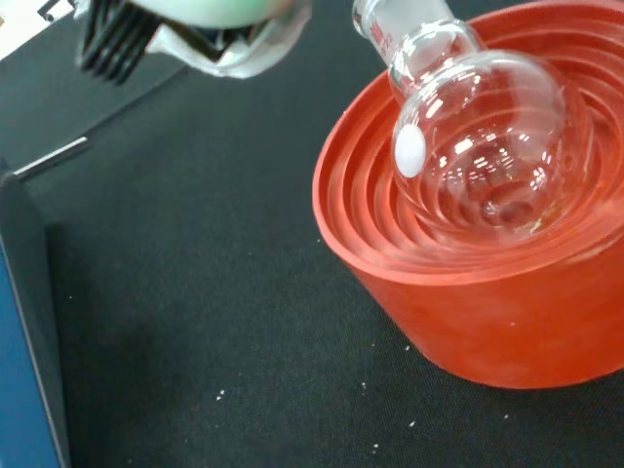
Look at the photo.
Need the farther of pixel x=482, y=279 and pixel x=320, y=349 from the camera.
pixel x=320, y=349
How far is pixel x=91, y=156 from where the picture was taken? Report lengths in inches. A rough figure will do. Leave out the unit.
15
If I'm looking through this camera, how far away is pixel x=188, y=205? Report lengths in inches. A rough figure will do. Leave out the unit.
11
